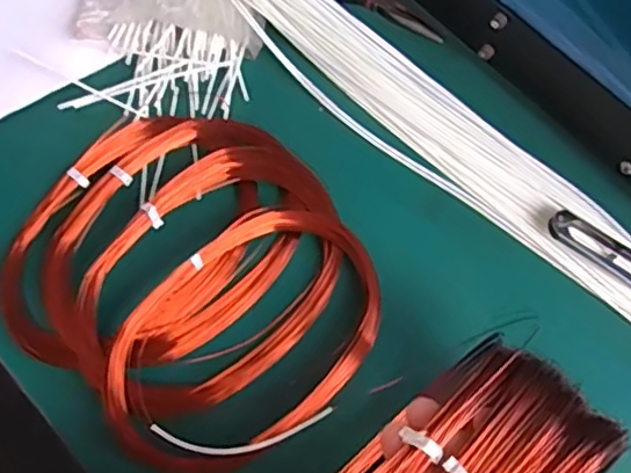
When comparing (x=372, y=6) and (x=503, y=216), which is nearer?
(x=503, y=216)

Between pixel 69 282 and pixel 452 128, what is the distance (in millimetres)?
245

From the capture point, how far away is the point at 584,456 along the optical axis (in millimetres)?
243

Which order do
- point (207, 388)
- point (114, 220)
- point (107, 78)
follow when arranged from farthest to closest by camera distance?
point (107, 78) → point (114, 220) → point (207, 388)

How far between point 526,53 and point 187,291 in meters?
0.25

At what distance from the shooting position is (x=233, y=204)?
404 millimetres

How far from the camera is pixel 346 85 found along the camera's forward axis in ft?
1.42

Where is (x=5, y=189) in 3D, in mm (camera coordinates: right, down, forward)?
(-185, -28, 405)

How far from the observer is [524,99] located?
0.44 m

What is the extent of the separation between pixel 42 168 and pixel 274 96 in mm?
148

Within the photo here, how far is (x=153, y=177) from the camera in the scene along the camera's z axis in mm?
408

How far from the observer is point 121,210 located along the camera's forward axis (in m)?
0.40

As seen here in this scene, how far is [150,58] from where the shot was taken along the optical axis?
436 millimetres

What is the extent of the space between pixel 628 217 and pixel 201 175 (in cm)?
26.1

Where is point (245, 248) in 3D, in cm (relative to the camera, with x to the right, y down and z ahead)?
(-4.0, 0.7, 38.8)

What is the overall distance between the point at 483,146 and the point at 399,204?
6.3 centimetres

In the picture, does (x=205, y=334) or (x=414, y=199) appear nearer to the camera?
(x=205, y=334)

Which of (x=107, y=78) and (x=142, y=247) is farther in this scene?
(x=107, y=78)

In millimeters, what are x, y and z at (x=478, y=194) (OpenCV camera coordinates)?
(99, -26, 413)

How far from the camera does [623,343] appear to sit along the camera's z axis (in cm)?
38.4

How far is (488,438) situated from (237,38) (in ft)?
0.99

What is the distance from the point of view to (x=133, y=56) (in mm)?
439

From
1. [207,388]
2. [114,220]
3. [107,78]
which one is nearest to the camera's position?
[207,388]
